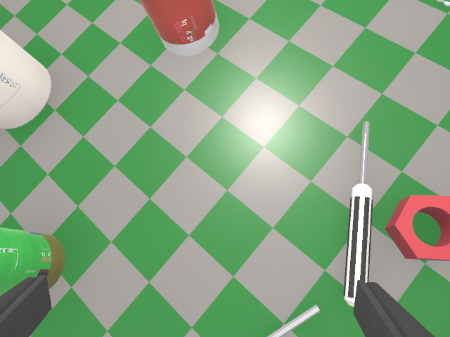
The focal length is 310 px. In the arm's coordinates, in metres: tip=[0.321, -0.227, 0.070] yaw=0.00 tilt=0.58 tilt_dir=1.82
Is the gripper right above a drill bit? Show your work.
Drill bit: at (444, 2)
Going straight down, the gripper lands at: (242, 279)
Gap right in the picture: about 0.166 m
Gap up in the picture: about 0.216 m
Picture right, in the arm's axes = (cos(yaw), sin(yaw)) = (cos(0.00), sin(0.00)) = (1.000, 0.000)
Picture up, in the arm's axes = (-sin(yaw), cos(yaw)) = (0.000, 1.000)
Move = gap right * picture right + gap up * picture up = 0.166 * (1.000, 0.000) + 0.216 * (0.000, 1.000) = (0.166, 0.216) m
New position = tip + move = (0.321, -0.227) + (0.166, 0.216) = (0.487, -0.011) m
Distance to move = sqrt(0.166^2 + 0.216^2) = 0.272 m
Lined up (within 0.02 m)? 0.272 >= 0.02, so no
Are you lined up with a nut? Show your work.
Nut: at (406, 234)
Going straight down, the gripper lands at: (242, 279)
Gap right in the picture: about 0.104 m
Gap up in the picture: about 0.029 m
Picture right, in the arm's axes = (cos(yaw), sin(yaw)) = (cos(0.00), sin(0.00)) = (1.000, 0.000)
Picture up, in the arm's axes = (-sin(yaw), cos(yaw)) = (0.000, 1.000)
Move = gap right * picture right + gap up * picture up = 0.104 * (1.000, 0.000) + 0.029 * (0.000, 1.000) = (0.104, 0.029) m
New position = tip + move = (0.321, -0.227) + (0.104, 0.029) = (0.425, -0.198) m
Distance to move = sqrt(0.104^2 + 0.029^2) = 0.108 m
Lined up (within 0.02 m)? 0.108 >= 0.02, so no
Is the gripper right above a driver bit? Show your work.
Driver bit: at (296, 322)
Going straight down, the gripper lands at: (242, 279)
Gap right in the picture: about 0.035 m
Gap up in the picture: about -0.025 m
Picture right, in the arm's axes = (cos(yaw), sin(yaw)) = (cos(0.00), sin(0.00)) = (1.000, 0.000)
Picture up, in the arm's axes = (-sin(yaw), cos(yaw)) = (0.000, 1.000)
Move = gap right * picture right + gap up * picture up = 0.035 * (1.000, 0.000) + (-0.025) * (0.000, 1.000) = (0.035, -0.025) m
New position = tip + move = (0.321, -0.227) + (0.035, -0.025) = (0.356, -0.252) m
Distance to move = sqrt(0.035^2 + (-0.025)^2) = 0.043 m
Lined up (within 0.02 m)? 0.043 >= 0.02, so no
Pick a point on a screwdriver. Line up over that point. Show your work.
Screwdriver: at (359, 227)
Going straight down, the gripper lands at: (242, 279)
Gap right in the picture: about 0.079 m
Gap up in the picture: about 0.035 m
Picture right, in the arm's axes = (cos(yaw), sin(yaw)) = (cos(0.00), sin(0.00)) = (1.000, 0.000)
Picture up, in the arm's axes = (-sin(yaw), cos(yaw)) = (0.000, 1.000)
Move = gap right * picture right + gap up * picture up = 0.079 * (1.000, 0.000) + 0.035 * (0.000, 1.000) = (0.079, 0.035) m
New position = tip + move = (0.321, -0.227) + (0.079, 0.035) = (0.400, -0.192) m
Distance to move = sqrt(0.079^2 + 0.035^2) = 0.086 m
Already lined up (within 0.02 m)? 0.086 >= 0.02, so no
